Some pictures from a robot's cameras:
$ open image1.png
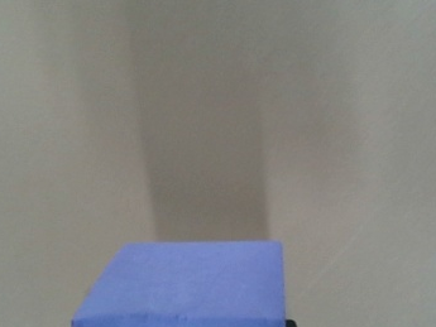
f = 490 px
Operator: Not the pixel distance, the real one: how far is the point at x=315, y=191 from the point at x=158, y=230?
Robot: 9.1 cm.
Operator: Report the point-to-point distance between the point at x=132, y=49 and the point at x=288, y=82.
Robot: 9.1 cm.
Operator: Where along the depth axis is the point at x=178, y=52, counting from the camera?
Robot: 27.0 cm.
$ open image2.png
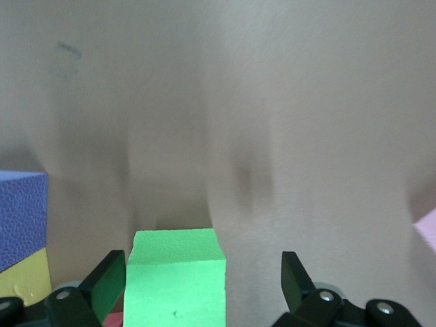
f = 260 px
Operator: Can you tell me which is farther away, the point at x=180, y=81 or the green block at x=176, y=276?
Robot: The point at x=180, y=81.
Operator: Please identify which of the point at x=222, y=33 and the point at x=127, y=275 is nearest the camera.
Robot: The point at x=127, y=275.
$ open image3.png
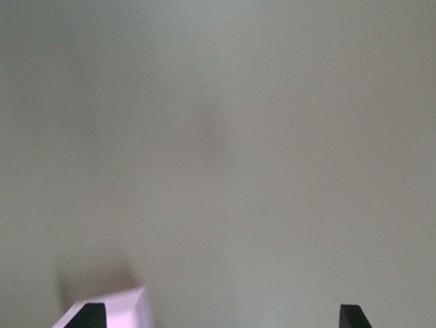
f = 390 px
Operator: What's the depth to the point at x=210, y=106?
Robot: 34.5 cm.
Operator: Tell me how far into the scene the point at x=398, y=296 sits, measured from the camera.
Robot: 34.7 cm.
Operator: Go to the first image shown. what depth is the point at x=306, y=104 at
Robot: 25.2 cm.
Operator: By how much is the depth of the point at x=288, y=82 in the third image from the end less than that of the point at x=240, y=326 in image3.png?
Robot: 8.4 cm.
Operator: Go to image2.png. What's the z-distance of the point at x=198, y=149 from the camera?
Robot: 20.8 cm.
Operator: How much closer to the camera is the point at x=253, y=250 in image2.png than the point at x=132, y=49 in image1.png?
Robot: 6.5 cm.
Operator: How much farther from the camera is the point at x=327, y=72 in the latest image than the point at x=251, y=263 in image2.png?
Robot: 13.8 cm.
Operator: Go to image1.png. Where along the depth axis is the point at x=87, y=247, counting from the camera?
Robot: 29.2 cm.
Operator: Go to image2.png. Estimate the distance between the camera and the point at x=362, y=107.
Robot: 20.4 cm.
